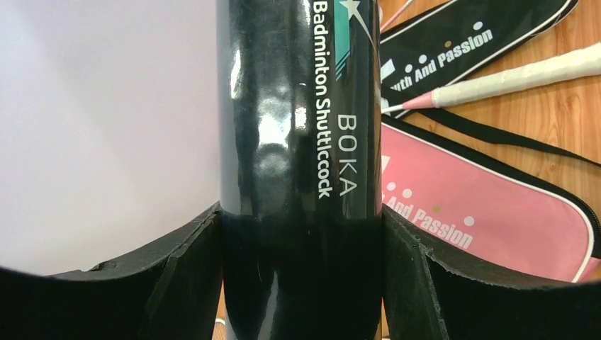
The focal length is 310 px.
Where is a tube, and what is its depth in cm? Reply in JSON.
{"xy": [299, 71], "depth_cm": 9.5}
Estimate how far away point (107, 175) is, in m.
0.612
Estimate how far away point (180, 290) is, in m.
0.087
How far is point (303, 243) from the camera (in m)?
0.099
